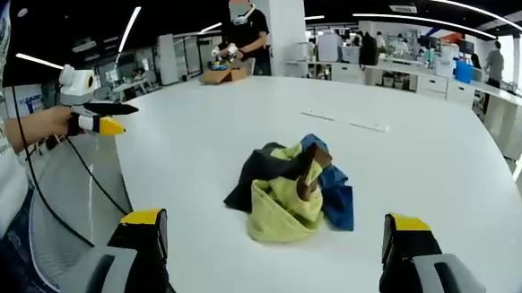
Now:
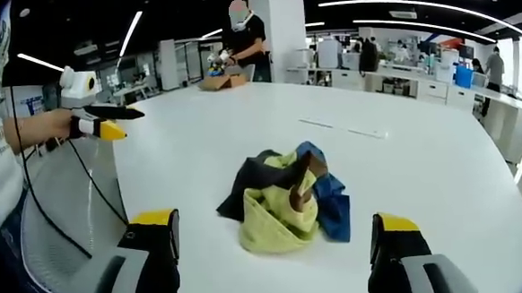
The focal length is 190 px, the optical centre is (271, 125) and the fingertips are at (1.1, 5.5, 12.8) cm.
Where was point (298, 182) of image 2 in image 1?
[304, 173]
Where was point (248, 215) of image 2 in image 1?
[256, 206]
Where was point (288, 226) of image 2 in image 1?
[295, 215]
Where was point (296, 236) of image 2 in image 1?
[303, 225]
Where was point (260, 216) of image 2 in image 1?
[268, 206]
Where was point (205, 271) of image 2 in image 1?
[213, 262]
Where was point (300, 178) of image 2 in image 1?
[307, 169]
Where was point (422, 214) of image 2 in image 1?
[424, 208]
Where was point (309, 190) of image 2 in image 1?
[315, 181]
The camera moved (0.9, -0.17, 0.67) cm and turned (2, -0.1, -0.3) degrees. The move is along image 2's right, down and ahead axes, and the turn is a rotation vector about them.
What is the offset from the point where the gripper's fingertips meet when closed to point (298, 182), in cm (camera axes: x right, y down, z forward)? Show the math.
Match in image 1: (304, 173)
Lens distortion: small
Corrected for the turn = (304, 173) rotated by (-2, 0.1, 0.3) degrees = (304, 180)
Disparity in x = 304 - 298 = 6 px, too small to triangulate
Depth ≈ 22.2 cm
Right of the camera ≈ 3.2 cm
Down from the camera ≈ 6.9 cm
From the fingertips = (right, down, depth) - fingertips = (3.2, 6.9, 22.2) - (1.1, 5.5, 12.8) = (2.1, 1.4, 9.4) cm
Between the fingers? no
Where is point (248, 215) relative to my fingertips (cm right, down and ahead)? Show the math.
Match in image 1: (256, 206)
Lens distortion: small
Corrected for the turn = (256, 206) rotated by (-2, 0.1, 0.3) degrees = (256, 214)
Disparity in x = 256 - 248 = 8 px, too small to triangulate
Depth ≈ 22.1 cm
Right of the camera ≈ -2.9 cm
Down from the camera ≈ 11.5 cm
From the fingertips = (right, down, depth) - fingertips = (-2.9, 11.5, 22.1) - (1.1, 5.5, 12.8) = (-4.0, 6.0, 9.3) cm
Between the fingers? no
